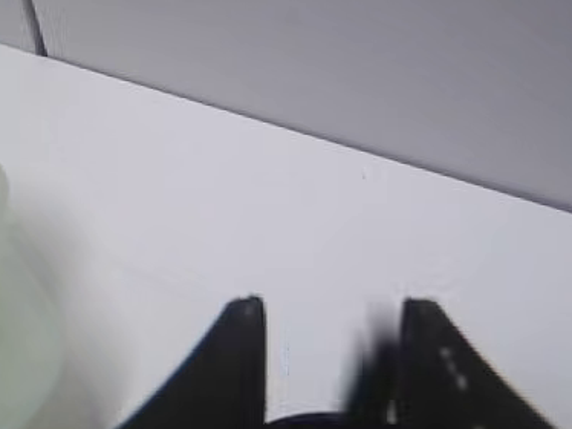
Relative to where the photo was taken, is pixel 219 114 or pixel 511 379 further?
pixel 219 114

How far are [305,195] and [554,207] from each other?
0.376ft

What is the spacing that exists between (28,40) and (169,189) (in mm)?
112

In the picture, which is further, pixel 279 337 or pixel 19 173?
pixel 19 173

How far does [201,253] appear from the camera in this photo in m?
0.313

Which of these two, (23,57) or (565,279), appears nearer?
(565,279)

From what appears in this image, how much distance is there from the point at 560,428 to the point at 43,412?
0.613ft

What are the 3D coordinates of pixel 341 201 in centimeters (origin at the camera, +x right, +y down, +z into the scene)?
(2.5, -0.6, 33.2)

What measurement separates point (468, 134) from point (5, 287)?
19.4 centimetres

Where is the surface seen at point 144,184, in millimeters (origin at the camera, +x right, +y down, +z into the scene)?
(-62, -13, 330)

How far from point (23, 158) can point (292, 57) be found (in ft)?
0.413

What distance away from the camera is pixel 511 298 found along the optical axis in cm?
31.2

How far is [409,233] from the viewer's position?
0.324 m

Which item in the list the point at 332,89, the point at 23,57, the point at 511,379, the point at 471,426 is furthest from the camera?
the point at 23,57

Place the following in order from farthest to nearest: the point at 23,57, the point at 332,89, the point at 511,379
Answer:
the point at 23,57 → the point at 332,89 → the point at 511,379

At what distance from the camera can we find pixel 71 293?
0.987 feet

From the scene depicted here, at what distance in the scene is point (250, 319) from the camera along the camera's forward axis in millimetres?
109

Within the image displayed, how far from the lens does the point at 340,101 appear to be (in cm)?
33.3

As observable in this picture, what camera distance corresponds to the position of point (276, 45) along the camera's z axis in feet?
1.044

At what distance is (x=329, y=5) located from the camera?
292 mm

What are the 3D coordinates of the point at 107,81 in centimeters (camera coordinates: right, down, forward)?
(-8.6, -6.4, 36.4)

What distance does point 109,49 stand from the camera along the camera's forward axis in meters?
0.354

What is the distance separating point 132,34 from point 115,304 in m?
0.124
